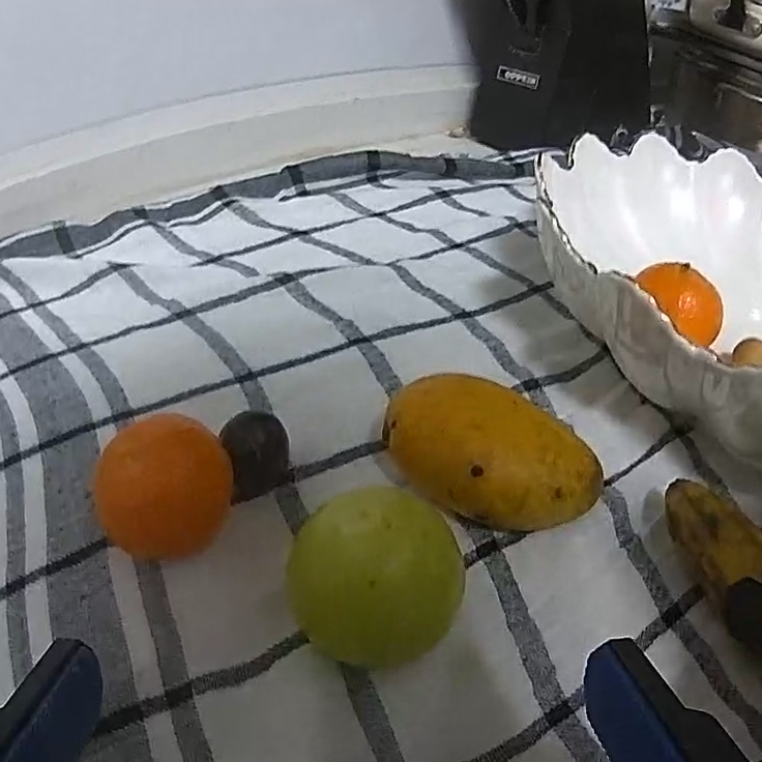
How much jaw opening does the green fruit at column 376, row 570 require, in inches? Reply in plain English. Around 1.8 in across.
Tell me how far into the scene the small dark round fruit at column 255, row 440 sits, measured from the camera. Use inches. Reply in plain English. I'd estimate 8.3 in.
